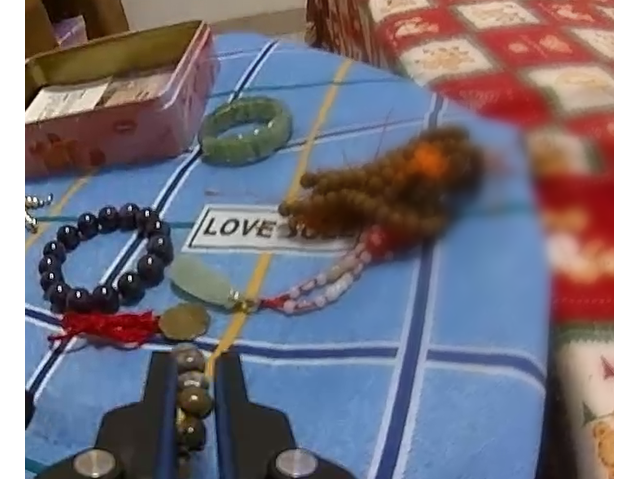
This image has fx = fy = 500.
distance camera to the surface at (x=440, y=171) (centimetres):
21.3
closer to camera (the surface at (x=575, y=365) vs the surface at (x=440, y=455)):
surface at (x=440, y=455)
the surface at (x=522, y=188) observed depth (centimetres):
22.7
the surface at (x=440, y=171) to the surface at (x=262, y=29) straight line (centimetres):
222.1
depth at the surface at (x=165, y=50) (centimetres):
42.5
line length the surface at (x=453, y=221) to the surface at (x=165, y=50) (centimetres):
32.7
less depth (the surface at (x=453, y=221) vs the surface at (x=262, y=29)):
surface at (x=453, y=221)
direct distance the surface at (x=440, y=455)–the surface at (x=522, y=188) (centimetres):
13.4
